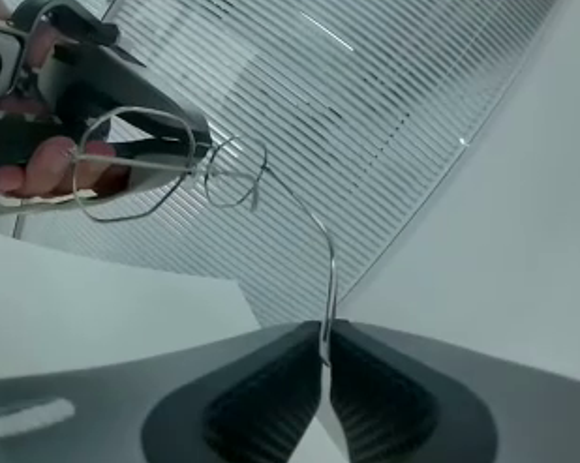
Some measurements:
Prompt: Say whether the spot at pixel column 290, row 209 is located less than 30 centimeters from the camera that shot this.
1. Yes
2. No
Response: 2

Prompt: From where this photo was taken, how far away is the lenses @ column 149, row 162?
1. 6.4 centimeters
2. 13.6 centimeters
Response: 2

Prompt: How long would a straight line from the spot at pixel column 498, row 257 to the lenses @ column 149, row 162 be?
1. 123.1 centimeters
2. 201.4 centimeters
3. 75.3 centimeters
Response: 3

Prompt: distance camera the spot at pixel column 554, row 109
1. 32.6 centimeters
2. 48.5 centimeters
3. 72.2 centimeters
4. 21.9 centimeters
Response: 2

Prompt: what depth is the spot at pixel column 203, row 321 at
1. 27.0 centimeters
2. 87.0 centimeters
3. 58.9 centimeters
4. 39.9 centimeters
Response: 3

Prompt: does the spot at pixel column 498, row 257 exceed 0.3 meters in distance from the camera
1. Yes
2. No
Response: 1

